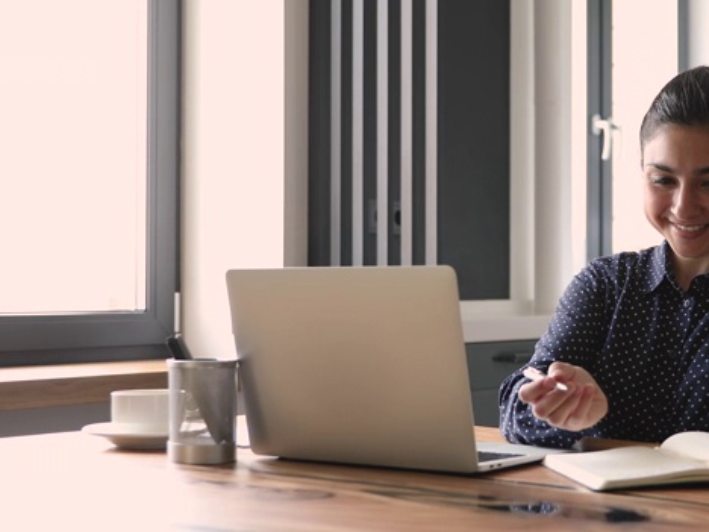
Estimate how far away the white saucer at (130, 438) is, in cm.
164.6
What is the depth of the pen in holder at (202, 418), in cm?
152.8
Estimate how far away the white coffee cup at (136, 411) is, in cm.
167.1
